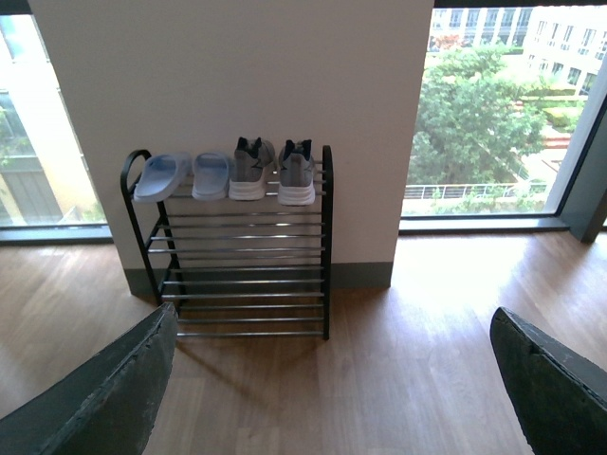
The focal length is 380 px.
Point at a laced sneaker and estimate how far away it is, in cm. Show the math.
Location: (253, 155)
Opposite edges: (250, 199), (255, 140)
Apparent size = √((255 − 250)² + (199 − 140)²) = 59 px
Actual size ≈ 14.1 cm
Distance = focal length × actual size ÷ apparent size = 380 × 14.1 ÷ 59 = 90.8 cm
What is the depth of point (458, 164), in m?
1.562
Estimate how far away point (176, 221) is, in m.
1.129
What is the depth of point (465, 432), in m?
0.879
